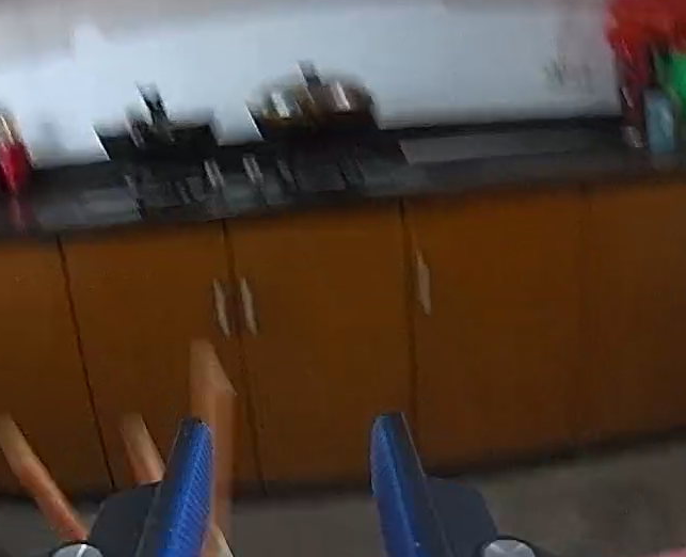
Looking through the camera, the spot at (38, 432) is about 4.9 ft away.
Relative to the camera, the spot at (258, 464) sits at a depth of 5.1 ft.
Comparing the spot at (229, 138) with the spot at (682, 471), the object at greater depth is the spot at (229, 138).
